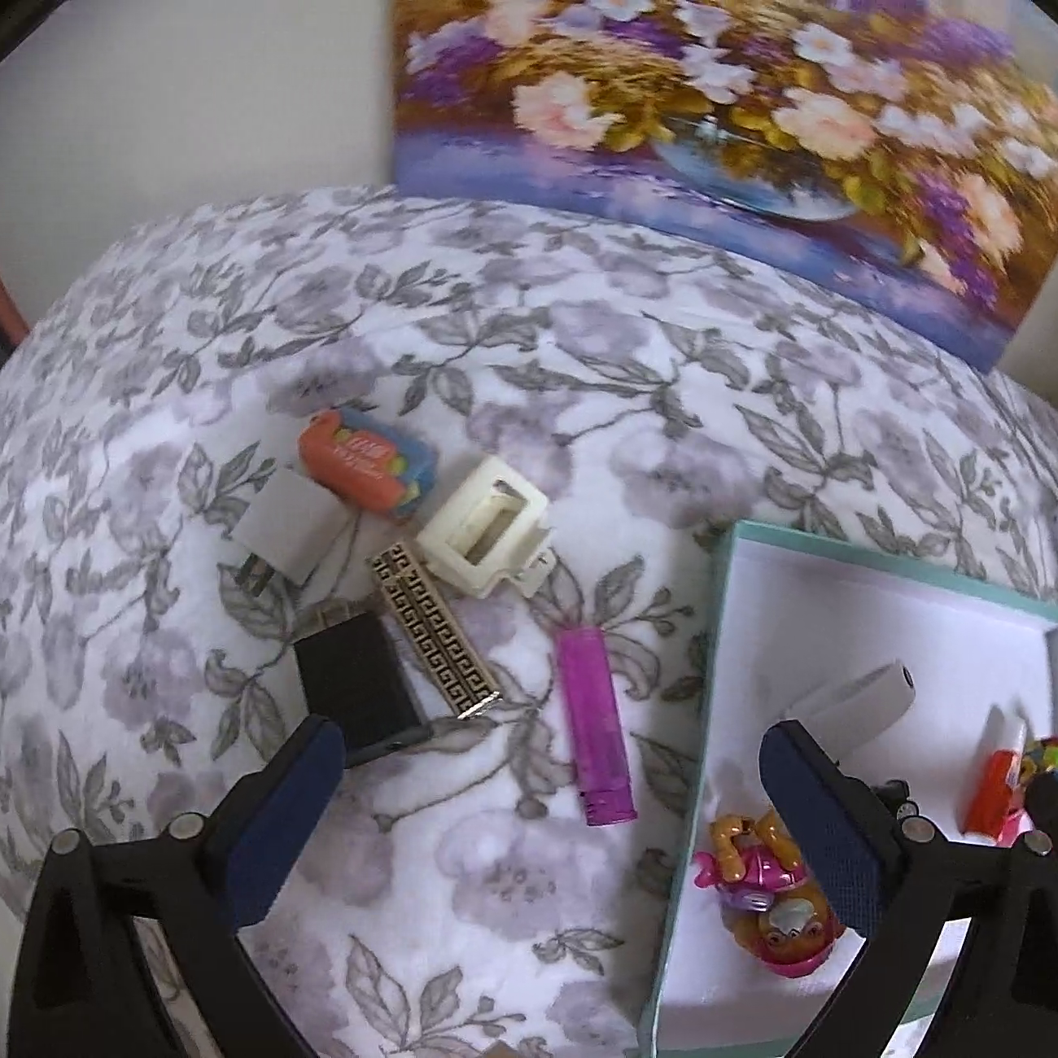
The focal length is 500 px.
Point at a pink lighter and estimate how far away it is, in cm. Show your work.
Location: (595, 727)
Opposite edges: (567, 729), (620, 720)
Apparent span = sqrt((620 - 567)^2 + (729 - 720)^2) = 54 px
Physical span: about 2.1 cm
Distance from the camera = focal length * physical span / apparent span = 500 * 2.1 / 54 = 19.4 cm
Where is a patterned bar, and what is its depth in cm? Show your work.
Location: (436, 640)
Opposite edges: (410, 646), (454, 618)
Apparent span = sqrt((454 - 410)^2 + (646 - 618)^2) = 52 px
Physical span: about 2.1 cm
Distance from the camera = focal length * physical span / apparent span = 500 * 2.1 / 52 = 20.2 cm
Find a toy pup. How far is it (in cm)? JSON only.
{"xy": [771, 901], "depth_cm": 14.2}
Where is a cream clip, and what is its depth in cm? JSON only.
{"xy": [485, 527], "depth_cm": 20.1}
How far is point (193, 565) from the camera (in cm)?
21.3
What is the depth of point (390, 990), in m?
0.15
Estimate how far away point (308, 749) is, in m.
0.09
